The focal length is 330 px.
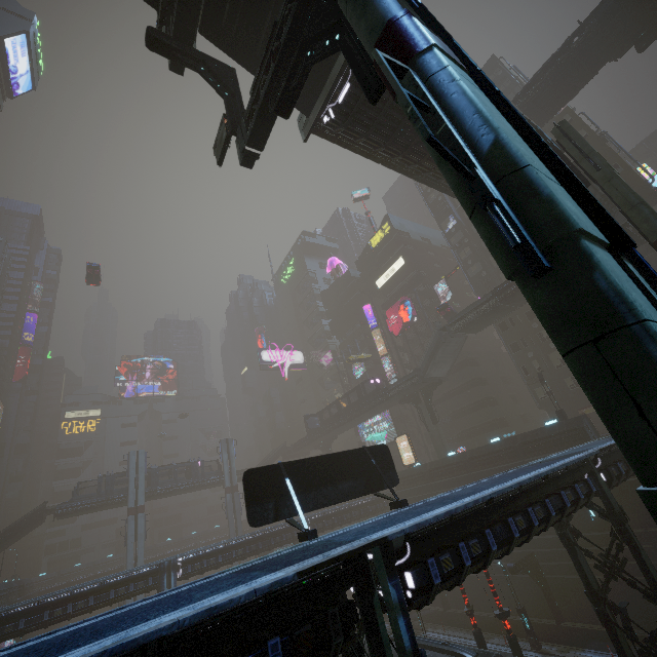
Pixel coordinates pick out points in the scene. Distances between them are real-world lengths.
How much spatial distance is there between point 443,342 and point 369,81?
34.5 meters

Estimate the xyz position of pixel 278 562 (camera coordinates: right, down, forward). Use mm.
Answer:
(-1274, 5976, 8406)

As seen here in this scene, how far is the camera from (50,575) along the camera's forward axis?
68062mm

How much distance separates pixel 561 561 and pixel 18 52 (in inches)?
3694

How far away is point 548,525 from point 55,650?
569 inches

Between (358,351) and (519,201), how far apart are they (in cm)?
6172

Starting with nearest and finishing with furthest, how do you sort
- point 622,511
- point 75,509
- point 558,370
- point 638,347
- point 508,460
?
1. point 638,347
2. point 622,511
3. point 508,460
4. point 558,370
5. point 75,509

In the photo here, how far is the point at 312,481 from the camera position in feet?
46.0

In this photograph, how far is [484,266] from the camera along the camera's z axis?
4459 cm

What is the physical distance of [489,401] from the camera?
150 ft

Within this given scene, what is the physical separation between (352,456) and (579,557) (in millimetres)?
11817

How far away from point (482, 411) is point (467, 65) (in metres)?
46.3

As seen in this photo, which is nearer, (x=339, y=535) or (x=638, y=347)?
(x=638, y=347)

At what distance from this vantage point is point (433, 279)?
58.0m

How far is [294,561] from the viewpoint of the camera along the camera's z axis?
787 centimetres

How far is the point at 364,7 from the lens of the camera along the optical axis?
5555 mm

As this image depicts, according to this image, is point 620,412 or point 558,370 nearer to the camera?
point 620,412

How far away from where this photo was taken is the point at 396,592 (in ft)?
25.7

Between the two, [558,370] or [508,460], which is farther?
[558,370]

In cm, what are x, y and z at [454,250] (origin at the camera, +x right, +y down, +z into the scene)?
(1842, -1135, 4812)

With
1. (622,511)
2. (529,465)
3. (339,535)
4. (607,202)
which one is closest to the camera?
(339,535)

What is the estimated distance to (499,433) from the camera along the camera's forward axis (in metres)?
42.4

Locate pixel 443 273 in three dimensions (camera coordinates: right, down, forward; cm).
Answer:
(2157, -1026, 6134)
